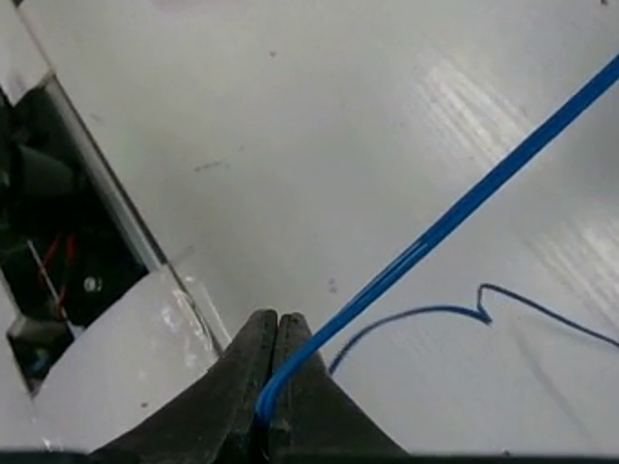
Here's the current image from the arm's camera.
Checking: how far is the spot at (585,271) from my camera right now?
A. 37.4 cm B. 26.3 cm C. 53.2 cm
A
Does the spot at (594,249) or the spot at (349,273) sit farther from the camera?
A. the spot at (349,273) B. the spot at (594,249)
A
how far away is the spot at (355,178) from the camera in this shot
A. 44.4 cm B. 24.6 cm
A
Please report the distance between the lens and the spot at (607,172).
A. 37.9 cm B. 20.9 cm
A
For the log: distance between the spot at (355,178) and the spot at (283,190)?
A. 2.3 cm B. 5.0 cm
B
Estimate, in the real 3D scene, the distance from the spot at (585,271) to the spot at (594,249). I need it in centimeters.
1.2 cm
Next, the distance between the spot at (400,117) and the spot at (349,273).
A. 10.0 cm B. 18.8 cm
A
